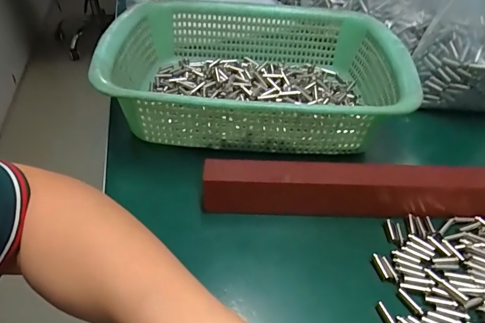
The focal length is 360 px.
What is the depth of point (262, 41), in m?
0.349
